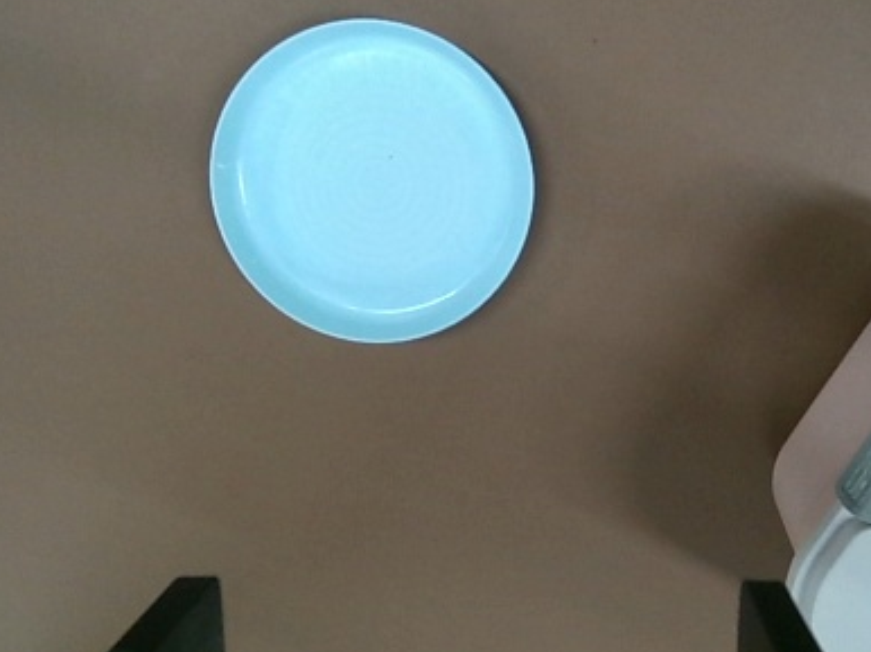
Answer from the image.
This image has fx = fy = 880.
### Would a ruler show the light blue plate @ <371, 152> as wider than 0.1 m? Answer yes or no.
yes

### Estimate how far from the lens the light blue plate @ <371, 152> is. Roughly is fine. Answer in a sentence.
Relative to the camera, the light blue plate @ <371, 152> sits at a depth of 51 cm.

